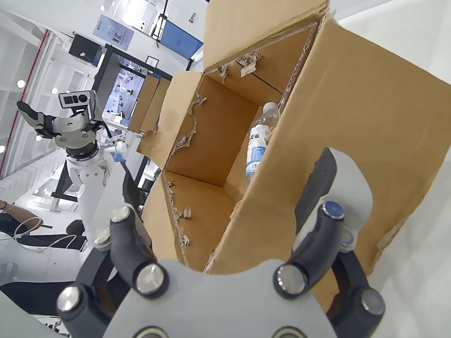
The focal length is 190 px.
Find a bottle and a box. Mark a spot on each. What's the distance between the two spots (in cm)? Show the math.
Bottle: pixel (260, 129), depth ≈ 31.5 cm
Box: pixel (149, 105), depth ≈ 95.1 cm
Difference across the image ≈ 48.2 cm
Depth difference = 95.1 - 31.5 = 63.6 cm
Distance = √(difference across the image² + depth difference²) = √(48.2² + 63.6²) = 79.8 cm
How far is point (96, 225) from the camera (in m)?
0.078
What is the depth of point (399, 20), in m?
0.229
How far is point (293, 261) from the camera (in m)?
0.062
